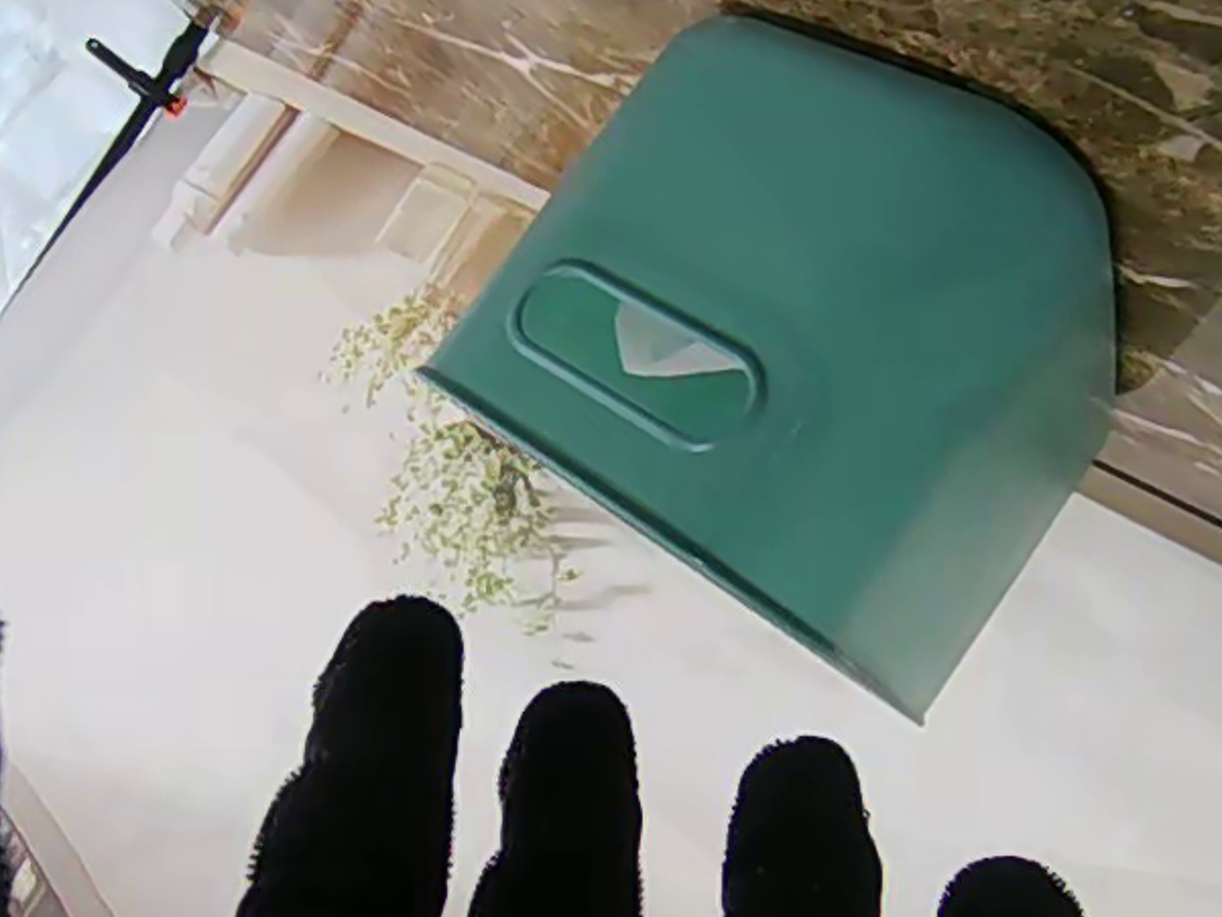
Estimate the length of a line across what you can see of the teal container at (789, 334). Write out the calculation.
Real size ≈ 14.3 cm
Opposite edges: (669, 548), (981, 99)
Apparent size = √((981 − 669)² + (548 − 99)²) = 547 px
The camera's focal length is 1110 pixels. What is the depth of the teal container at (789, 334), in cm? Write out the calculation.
Distance from the camera = focal length × real size ÷ apparent size = 1110 × 14.3 ÷ 547 = 29.0 cm
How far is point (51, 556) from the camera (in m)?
1.036
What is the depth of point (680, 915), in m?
0.644
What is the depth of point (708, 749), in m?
0.663
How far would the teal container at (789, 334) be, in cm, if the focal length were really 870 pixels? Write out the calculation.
Distance from the camera = focal length × real size ÷ apparent size = 870 × 14.3 ÷ 547 = 22.7 cm
